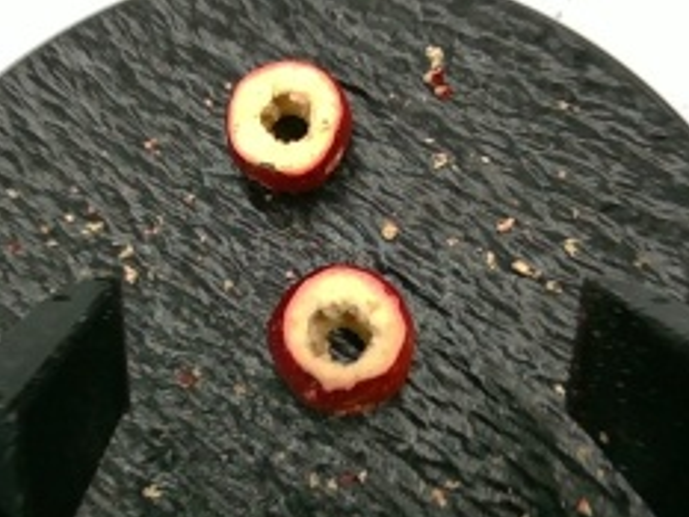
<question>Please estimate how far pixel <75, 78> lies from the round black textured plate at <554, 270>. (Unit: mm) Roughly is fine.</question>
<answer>My estimate is 127mm.</answer>
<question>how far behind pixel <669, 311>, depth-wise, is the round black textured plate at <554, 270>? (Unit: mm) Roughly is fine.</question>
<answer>64mm more distance.</answer>
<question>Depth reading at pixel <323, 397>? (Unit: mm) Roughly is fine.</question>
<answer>130mm from the camera.</answer>
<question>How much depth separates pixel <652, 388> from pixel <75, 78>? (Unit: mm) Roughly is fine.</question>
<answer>Just about 76mm.</answer>
